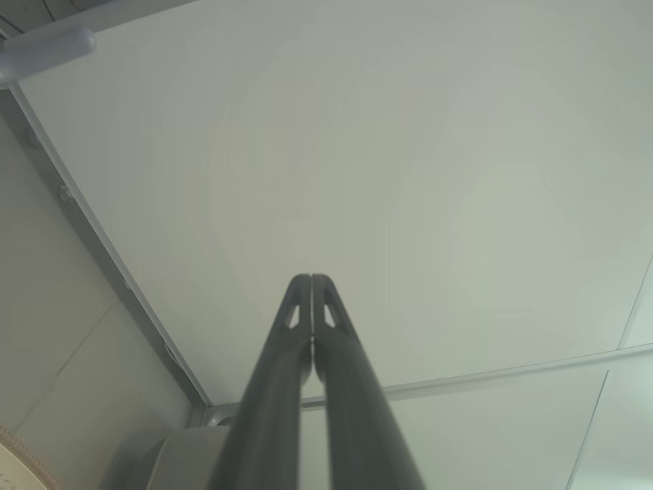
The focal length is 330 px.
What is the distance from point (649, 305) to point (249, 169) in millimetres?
1019

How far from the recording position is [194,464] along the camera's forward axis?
0.610m

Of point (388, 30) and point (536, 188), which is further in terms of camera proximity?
point (536, 188)

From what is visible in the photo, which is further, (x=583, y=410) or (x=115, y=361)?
(x=583, y=410)

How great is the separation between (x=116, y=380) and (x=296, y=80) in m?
0.758

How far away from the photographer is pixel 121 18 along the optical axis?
48.5 cm

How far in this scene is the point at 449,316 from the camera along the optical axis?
81.6 cm

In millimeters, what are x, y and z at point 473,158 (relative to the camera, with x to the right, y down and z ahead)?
(272, -159, 624)

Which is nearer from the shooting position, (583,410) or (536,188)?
(536,188)

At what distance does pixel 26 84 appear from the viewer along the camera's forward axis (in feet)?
1.692

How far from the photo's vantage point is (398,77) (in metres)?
0.550

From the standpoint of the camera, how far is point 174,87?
1.756 ft

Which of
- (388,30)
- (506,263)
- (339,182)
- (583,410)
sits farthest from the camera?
(583,410)

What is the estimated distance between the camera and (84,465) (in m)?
0.589

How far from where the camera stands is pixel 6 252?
542mm

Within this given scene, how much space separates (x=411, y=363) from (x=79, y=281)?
2.742 feet

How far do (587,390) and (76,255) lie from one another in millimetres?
1438

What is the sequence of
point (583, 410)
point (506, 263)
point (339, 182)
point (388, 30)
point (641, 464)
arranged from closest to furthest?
point (388, 30) → point (339, 182) → point (506, 263) → point (583, 410) → point (641, 464)

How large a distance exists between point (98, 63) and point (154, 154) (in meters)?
0.156

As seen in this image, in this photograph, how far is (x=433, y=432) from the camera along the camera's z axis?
1041 millimetres

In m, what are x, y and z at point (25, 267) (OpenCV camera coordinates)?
(-0.553, 0.040, 0.572)

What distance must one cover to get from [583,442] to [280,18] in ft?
5.030

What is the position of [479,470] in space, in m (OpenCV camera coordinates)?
(0.562, 0.824, 1.155)
